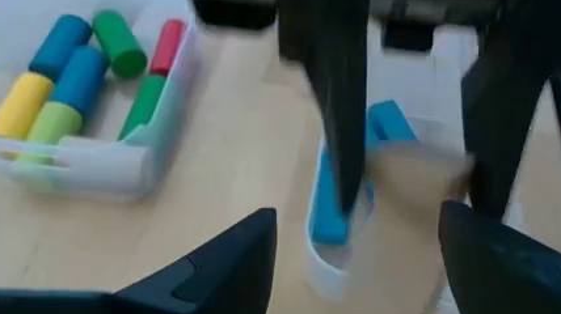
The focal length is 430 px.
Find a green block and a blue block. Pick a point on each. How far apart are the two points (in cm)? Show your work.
Green block: at (118, 41), depth ≈ 35.9 cm
Blue block: at (386, 118), depth ≈ 35.5 cm
Difference in the image plane ≈ 23.6 cm
Depth difference = 35.9 − 35.5 = 0.4 cm
Total distance = √(difference in the image plane² + depth difference²) = √(23.6² + 0.4²) = 23.6 cm
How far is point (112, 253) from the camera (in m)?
0.29
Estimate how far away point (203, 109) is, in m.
0.37
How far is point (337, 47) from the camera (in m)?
0.14
